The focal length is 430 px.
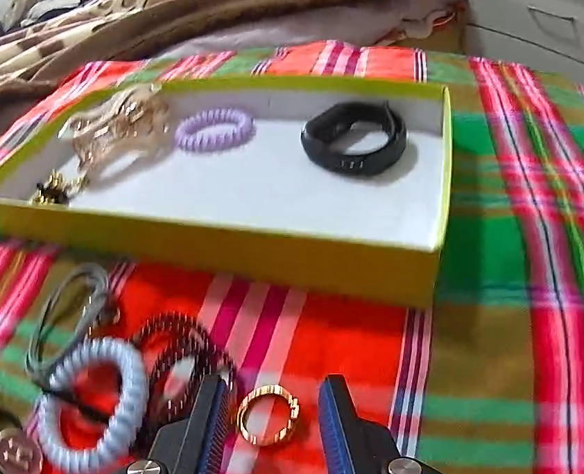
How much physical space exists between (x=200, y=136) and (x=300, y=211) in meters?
0.10

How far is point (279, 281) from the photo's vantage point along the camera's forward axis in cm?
17.7

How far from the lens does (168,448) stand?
0.265ft

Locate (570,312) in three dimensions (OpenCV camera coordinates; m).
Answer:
(0.119, 0.028, 0.152)

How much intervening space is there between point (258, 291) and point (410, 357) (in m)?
0.07

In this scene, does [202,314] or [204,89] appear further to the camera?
[204,89]

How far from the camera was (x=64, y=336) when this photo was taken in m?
0.17

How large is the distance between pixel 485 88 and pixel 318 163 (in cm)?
17.6

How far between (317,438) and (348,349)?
3.7cm

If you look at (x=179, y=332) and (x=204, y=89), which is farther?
(x=204, y=89)

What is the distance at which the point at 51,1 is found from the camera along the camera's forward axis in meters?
1.90

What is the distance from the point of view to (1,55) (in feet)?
3.05

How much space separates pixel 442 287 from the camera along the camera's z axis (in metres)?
0.17

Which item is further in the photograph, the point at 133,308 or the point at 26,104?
the point at 26,104

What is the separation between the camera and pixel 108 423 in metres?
0.12

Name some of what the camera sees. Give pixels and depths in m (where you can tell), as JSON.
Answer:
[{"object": "yellow-green box lid", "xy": [218, 251], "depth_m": 0.174}, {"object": "light-blue spiral tie", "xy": [93, 407]}, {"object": "dark beaded strand", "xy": [183, 358]}, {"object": "purple spiral hair tie", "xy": [214, 129]}, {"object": "gold ring", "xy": [270, 415]}, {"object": "black wristband", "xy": [354, 148]}]

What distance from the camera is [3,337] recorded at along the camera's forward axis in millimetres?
174

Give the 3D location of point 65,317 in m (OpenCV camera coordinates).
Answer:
(-0.107, 0.036, 0.179)
